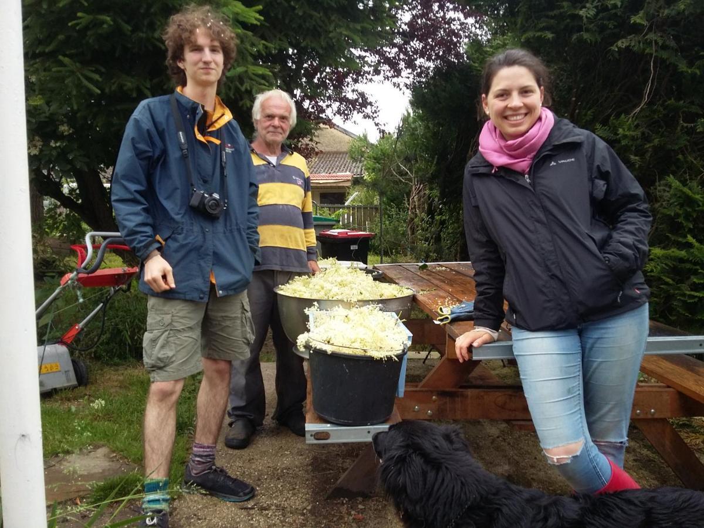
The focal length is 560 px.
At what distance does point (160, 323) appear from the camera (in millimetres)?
2385

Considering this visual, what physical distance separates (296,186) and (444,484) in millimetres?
2218

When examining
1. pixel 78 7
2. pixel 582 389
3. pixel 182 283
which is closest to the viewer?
pixel 582 389

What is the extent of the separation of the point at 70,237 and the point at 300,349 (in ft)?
16.0

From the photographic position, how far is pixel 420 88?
330 inches

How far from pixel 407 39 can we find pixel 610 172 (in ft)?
22.8

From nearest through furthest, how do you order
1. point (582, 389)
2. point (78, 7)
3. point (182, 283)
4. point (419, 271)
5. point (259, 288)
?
point (582, 389), point (182, 283), point (259, 288), point (78, 7), point (419, 271)

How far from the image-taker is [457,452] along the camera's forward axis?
1.81 m

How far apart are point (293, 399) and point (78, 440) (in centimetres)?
132

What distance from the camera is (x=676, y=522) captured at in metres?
1.62

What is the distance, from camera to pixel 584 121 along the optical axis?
5.16 m

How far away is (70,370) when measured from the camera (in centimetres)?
437

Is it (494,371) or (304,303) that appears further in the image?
(494,371)

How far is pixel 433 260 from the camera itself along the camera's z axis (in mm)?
9195

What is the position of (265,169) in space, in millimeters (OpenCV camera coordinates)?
(-524, -570, 3387)

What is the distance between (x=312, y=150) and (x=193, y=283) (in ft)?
17.4

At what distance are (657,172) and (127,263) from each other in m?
5.21

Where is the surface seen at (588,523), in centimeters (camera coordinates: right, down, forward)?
(70, 77, 167)

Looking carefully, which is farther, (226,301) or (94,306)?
(94,306)

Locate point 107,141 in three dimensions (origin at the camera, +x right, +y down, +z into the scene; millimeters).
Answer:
(-2243, -1123, 5137)

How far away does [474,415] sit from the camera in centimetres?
293

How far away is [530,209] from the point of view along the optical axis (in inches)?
76.5
